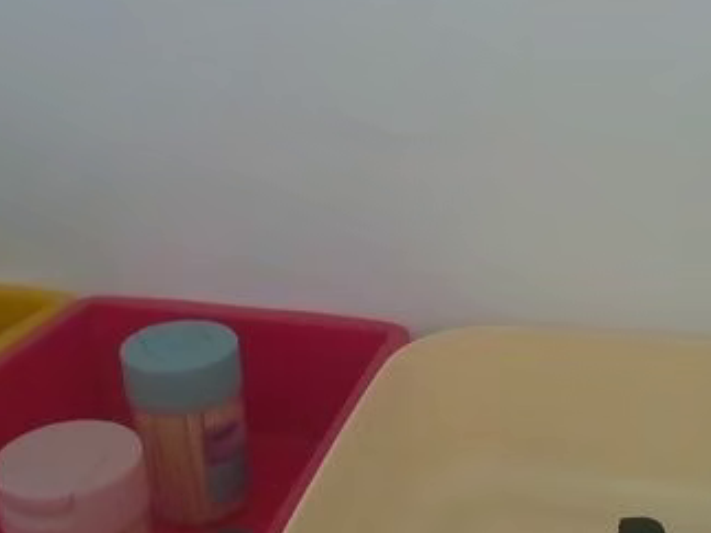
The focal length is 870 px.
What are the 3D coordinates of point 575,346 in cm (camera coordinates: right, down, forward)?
(9.7, 3.6, 37.7)

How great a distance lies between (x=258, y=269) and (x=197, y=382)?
0.103 metres

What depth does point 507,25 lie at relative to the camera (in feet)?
1.165

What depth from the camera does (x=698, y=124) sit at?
0.345m

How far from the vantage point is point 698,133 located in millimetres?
346

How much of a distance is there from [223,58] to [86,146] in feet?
0.290

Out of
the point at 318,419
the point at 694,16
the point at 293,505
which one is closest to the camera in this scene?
the point at 293,505

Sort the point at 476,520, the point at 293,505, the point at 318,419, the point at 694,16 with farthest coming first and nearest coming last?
the point at 318,419 > the point at 476,520 > the point at 694,16 > the point at 293,505

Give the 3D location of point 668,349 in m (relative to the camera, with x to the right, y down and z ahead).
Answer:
(0.132, 0.035, 0.358)

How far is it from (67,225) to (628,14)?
29.0cm

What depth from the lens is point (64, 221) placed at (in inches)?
18.00

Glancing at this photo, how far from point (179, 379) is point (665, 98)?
22.1cm

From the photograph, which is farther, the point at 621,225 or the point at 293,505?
the point at 621,225

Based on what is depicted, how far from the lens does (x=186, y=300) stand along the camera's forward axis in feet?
1.469

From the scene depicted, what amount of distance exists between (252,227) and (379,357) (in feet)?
0.321

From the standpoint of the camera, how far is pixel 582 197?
1.208ft

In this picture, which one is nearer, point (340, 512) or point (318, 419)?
point (340, 512)

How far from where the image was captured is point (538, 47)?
35.4 cm

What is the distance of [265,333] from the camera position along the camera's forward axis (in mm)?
417

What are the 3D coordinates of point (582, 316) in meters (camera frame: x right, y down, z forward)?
(0.103, 0.023, 0.387)

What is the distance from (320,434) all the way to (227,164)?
13.8 centimetres

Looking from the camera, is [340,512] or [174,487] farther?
[174,487]

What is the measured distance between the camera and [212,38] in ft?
1.317
